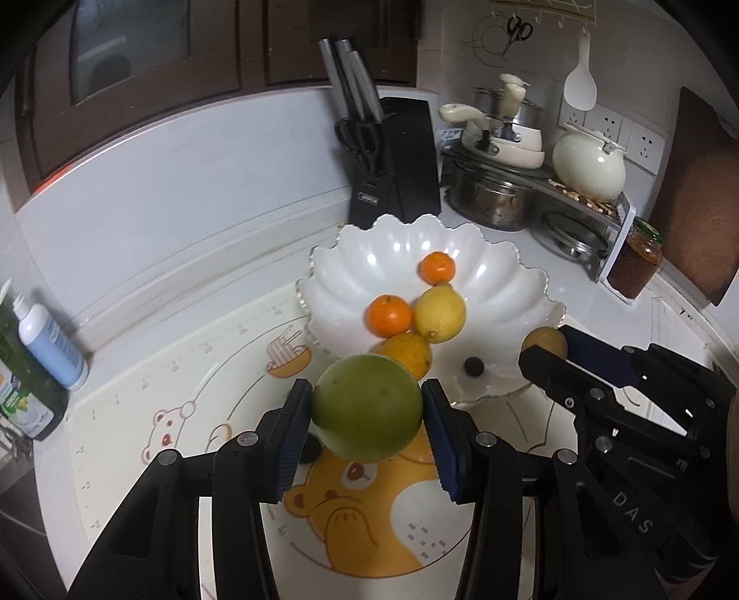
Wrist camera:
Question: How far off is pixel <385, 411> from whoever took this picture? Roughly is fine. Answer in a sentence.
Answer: Relative to the camera, pixel <385, 411> sits at a depth of 10cm.

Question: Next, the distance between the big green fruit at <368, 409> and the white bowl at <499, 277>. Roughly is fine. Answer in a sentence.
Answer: distance from the big green fruit at <368, 409> to the white bowl at <499, 277> is roughly 32cm

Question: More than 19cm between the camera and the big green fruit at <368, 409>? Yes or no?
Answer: No

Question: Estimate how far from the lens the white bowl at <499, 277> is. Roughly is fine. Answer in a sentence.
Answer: The camera's distance to the white bowl at <499, 277> comes out to 35cm.

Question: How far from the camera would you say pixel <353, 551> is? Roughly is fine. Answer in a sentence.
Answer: The distance between the lens and pixel <353, 551> is 16cm.

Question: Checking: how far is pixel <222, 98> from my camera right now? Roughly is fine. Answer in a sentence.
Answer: From where the picture was taken, pixel <222, 98> is about 29cm away.

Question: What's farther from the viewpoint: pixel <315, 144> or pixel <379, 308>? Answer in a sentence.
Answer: Measured from the camera, the farther of pixel <315, 144> and pixel <379, 308> is pixel <315, 144>.

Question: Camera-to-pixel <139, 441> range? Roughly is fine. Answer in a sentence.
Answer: Pixel <139, 441> lies at roughly 21cm from the camera.

